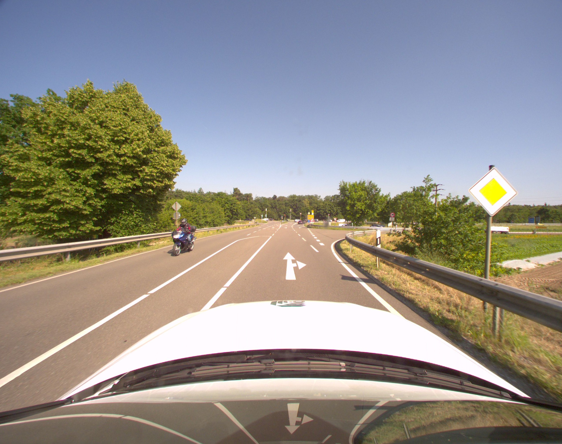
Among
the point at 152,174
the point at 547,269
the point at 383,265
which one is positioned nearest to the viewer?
the point at 383,265

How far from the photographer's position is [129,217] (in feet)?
45.2

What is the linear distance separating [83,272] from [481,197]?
33.7 feet

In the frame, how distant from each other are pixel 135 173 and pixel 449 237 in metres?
18.1

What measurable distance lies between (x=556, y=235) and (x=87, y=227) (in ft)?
276

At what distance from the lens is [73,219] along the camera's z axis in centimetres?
1119

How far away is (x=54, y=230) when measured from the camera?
11072mm

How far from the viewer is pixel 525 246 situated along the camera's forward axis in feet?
96.1

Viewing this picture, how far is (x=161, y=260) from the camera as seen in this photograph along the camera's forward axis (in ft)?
27.7

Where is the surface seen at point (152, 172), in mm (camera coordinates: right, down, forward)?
(-7883, -2836, 12485)

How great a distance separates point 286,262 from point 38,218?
1203 centimetres

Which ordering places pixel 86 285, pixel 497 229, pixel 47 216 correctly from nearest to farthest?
pixel 86 285, pixel 47 216, pixel 497 229

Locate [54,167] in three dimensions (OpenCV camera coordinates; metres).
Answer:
(-12.06, -2.75, 11.02)

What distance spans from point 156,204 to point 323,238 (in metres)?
14.5

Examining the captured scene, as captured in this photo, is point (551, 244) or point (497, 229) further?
point (497, 229)

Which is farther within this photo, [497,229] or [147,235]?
[497,229]

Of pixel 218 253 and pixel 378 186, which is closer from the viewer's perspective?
pixel 218 253

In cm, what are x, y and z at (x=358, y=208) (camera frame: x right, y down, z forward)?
(1482, -240, 4254)

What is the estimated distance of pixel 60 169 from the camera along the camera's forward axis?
11.1m

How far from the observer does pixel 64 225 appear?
10845mm

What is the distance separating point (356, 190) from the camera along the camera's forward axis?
40.8 metres

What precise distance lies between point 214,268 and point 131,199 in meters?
10.5

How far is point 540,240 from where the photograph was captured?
3801 centimetres
